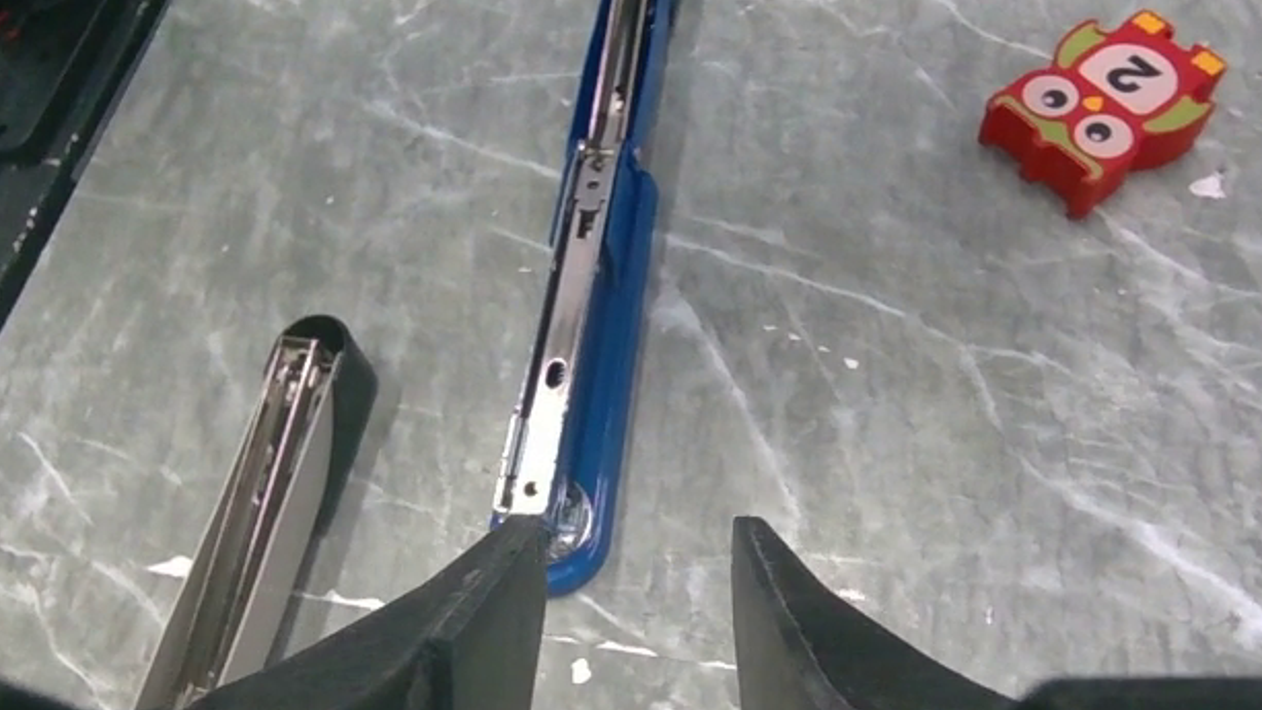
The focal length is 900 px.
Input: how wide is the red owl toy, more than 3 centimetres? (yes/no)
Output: Yes.
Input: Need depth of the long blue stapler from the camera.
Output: 27.2 centimetres.
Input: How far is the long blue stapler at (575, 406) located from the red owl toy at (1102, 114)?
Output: 19.8 centimetres.
